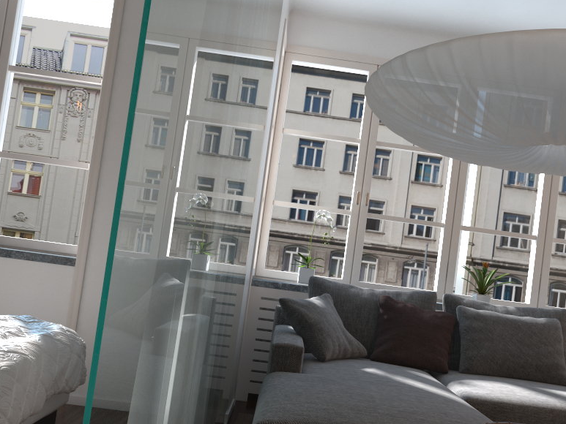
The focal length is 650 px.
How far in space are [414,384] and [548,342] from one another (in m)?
1.21

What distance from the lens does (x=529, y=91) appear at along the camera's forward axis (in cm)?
185

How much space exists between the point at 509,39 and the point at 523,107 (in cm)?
24

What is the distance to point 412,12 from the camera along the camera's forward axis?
4522mm

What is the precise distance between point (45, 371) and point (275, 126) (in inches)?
106

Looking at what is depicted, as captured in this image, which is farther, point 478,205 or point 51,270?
point 478,205

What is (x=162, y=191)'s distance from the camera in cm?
111

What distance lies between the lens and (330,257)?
60433 millimetres

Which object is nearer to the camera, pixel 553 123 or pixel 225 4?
pixel 225 4

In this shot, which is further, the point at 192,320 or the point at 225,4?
the point at 192,320

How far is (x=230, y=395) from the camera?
3.72 metres

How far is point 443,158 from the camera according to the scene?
5782cm

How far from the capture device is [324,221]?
61.2 m

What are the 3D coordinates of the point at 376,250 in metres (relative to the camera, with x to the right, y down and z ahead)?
(8.61, 3.53, 59.02)

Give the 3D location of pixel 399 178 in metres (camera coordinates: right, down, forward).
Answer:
(10.70, -3.05, 59.18)

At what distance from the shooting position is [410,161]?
58961 millimetres

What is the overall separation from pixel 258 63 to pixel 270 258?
59.8 m

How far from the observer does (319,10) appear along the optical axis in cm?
474

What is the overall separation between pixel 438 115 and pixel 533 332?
220 cm

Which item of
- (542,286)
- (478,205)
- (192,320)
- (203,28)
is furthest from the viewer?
(478,205)

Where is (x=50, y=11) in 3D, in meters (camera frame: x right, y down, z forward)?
(-10.95, -9.48, 31.59)

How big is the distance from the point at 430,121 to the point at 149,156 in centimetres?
146

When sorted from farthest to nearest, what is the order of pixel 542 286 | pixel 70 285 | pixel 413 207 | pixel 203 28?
pixel 413 207, pixel 542 286, pixel 70 285, pixel 203 28
